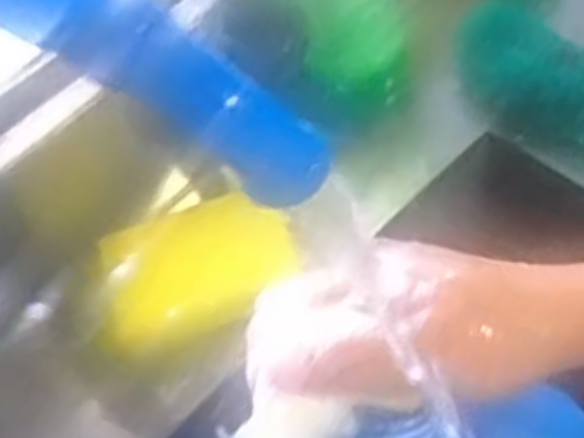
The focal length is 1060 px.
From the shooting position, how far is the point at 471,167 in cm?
62.6

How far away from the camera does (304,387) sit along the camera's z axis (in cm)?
36.7

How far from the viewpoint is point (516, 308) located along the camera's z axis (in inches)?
14.15

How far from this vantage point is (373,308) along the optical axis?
1.211 feet

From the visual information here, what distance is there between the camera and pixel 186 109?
0.229 metres

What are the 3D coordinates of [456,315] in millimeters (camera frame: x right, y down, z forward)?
(55, 33, 358)

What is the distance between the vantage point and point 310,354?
36.5 cm

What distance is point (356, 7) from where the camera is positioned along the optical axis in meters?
0.604

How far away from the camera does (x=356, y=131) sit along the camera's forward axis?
68.0 centimetres

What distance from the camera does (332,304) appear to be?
1.240 ft

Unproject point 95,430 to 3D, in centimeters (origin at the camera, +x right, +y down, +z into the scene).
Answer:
(-11.4, 12.8, 67.7)
